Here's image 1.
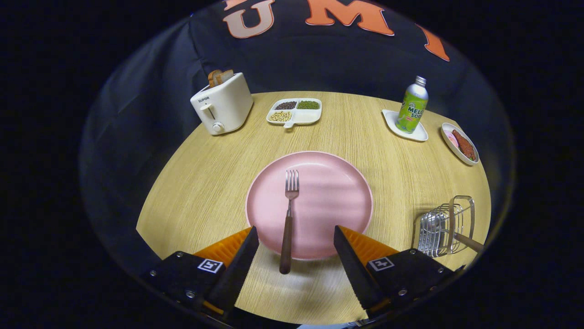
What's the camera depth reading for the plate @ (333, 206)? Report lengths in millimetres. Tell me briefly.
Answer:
About 221 mm from the camera.
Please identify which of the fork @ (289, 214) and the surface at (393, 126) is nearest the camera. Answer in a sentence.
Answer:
It's the fork @ (289, 214).
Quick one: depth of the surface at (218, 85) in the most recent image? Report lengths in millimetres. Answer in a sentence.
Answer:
Its depth is about 276 mm.
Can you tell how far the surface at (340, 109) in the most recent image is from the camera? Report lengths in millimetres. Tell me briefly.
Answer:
396 mm, roughly.
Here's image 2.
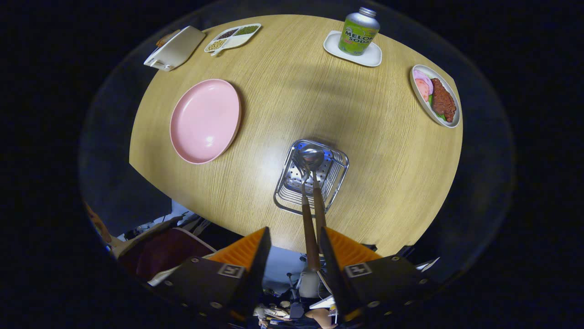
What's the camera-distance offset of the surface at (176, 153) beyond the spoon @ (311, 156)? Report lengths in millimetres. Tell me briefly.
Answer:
Estimated 41 mm.
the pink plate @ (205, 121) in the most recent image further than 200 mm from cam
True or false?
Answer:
true
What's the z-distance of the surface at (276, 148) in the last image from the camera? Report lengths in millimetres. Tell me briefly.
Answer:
Depth: 262 mm.
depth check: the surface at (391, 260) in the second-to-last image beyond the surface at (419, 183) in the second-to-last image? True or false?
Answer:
false
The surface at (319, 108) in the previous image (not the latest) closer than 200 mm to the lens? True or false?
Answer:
false
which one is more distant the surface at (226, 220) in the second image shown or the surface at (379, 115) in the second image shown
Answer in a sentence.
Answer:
The surface at (226, 220) in the second image shown is deeper.
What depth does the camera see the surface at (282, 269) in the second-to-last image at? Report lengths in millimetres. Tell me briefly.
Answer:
Looks like 135 mm.
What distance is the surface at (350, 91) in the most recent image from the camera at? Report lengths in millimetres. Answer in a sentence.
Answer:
That's 225 mm.
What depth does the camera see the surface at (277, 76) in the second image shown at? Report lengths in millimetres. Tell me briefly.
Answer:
About 231 mm.
